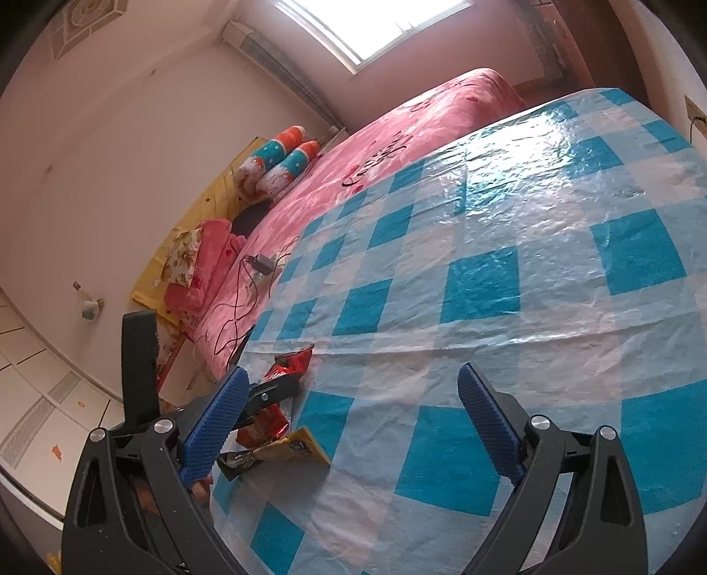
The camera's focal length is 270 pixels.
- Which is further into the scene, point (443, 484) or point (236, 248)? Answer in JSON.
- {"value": "point (236, 248)"}
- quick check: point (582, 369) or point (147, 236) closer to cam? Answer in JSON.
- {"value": "point (582, 369)"}
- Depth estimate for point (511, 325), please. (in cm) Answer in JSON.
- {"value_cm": 13.8}
